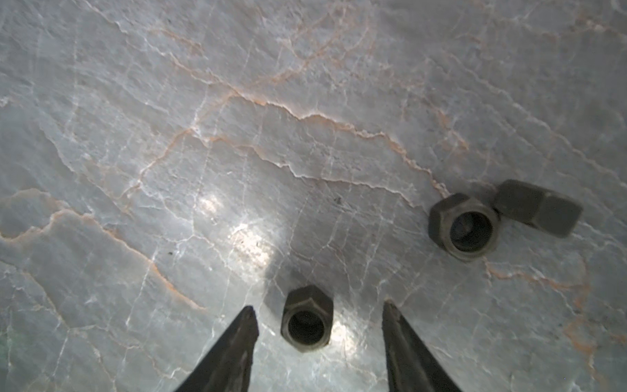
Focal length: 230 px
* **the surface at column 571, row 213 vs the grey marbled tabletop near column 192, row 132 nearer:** surface at column 571, row 213
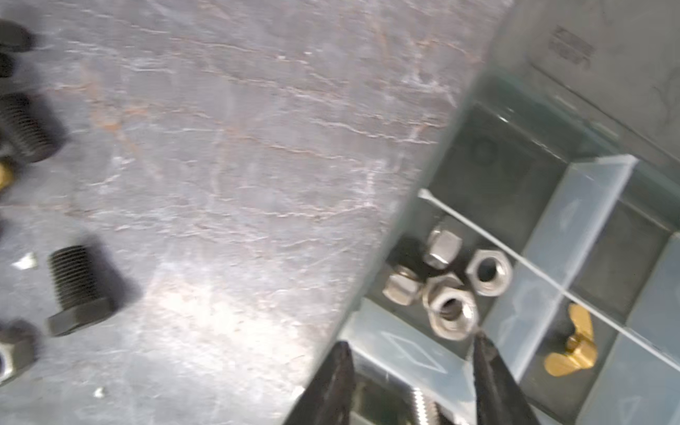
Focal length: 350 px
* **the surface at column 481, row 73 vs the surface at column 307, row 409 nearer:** surface at column 307, row 409
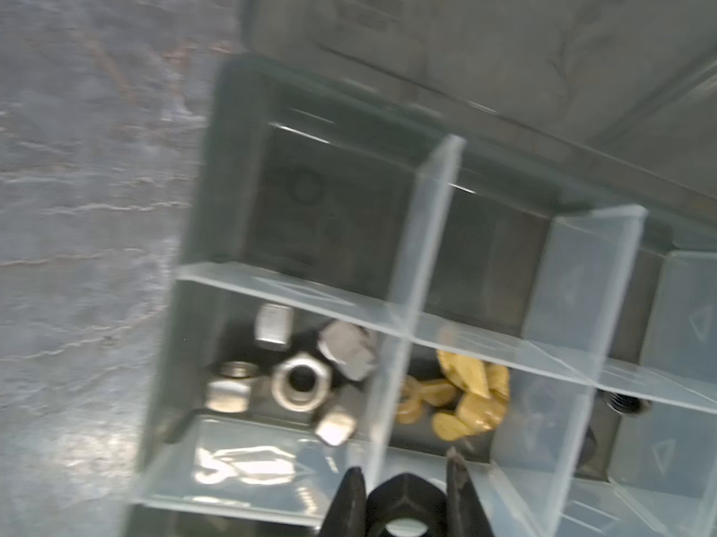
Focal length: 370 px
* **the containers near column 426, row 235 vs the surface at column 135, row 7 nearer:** containers near column 426, row 235
